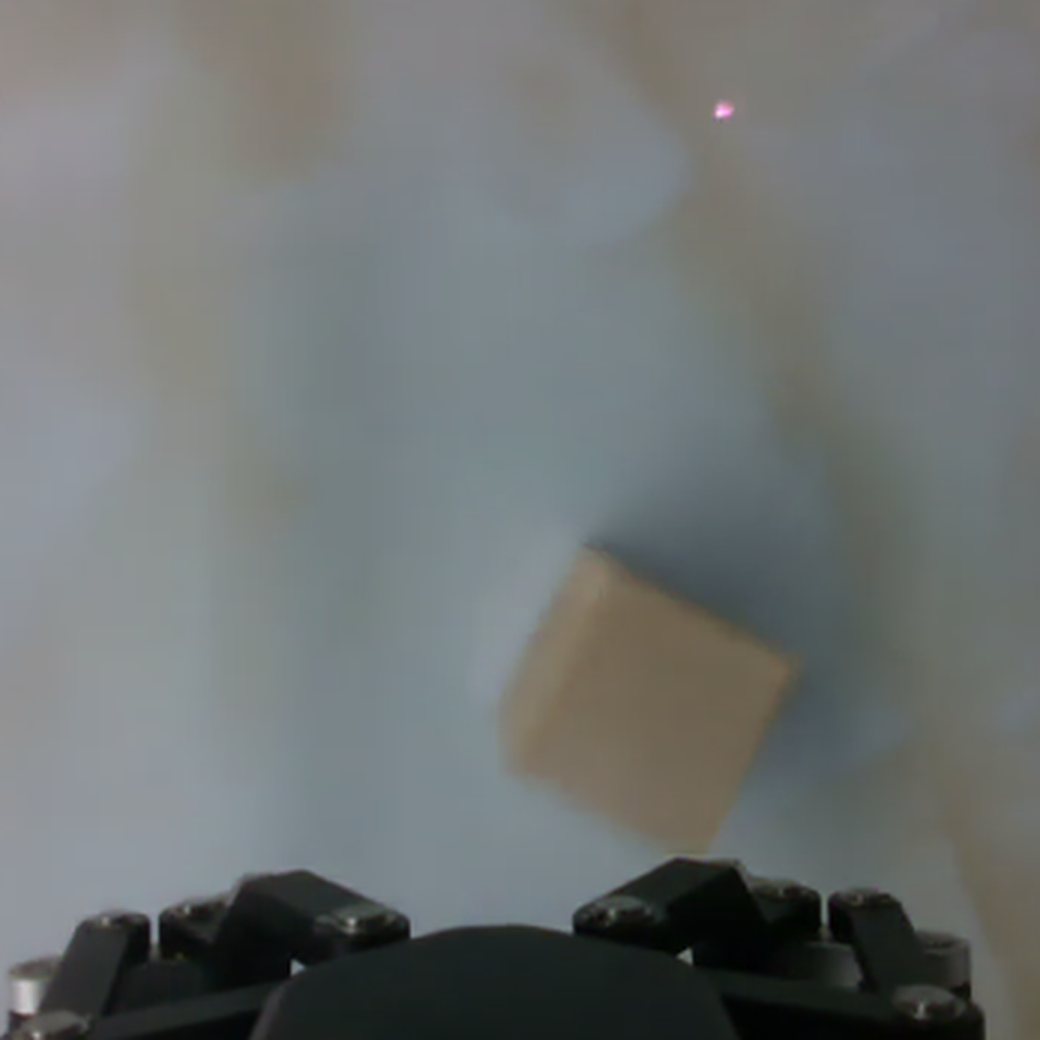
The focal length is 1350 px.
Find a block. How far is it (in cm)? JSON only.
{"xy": [648, 684], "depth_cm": 35.0}
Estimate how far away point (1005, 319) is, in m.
0.417
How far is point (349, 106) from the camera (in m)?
0.392
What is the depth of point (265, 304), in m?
0.393
